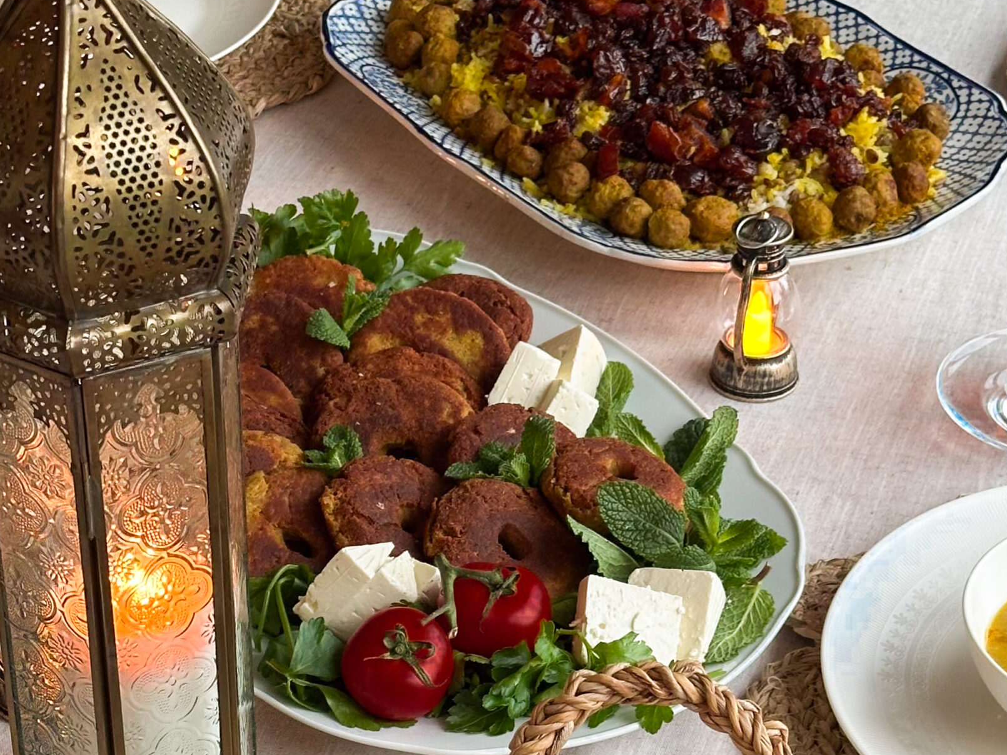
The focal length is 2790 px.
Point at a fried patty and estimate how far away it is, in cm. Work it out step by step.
Location: (508, 533)
Edges: (436, 507), (591, 565)
Size in the image = √((591 − 436)² + (565 − 507)²) = 165 px
Physical size ≈ 7.6 cm
Distance = focal length × physical size / size in the image = 2790 × 7.6 / 165 = 128.5 cm
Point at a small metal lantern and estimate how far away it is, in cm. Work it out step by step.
Location: (757, 315)
Edges: (751, 398), (764, 214)
Size in the image = √((764 − 751)² + (398 − 214)²) = 184 px
Physical size ≈ 9.6 cm
Distance = focal length × physical size / size in the image = 2790 × 9.6 / 184 = 145.6 cm
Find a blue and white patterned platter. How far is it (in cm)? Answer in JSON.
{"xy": [847, 24], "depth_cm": 166.6}
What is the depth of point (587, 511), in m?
1.275
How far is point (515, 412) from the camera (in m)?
1.319
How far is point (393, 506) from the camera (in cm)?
127.9
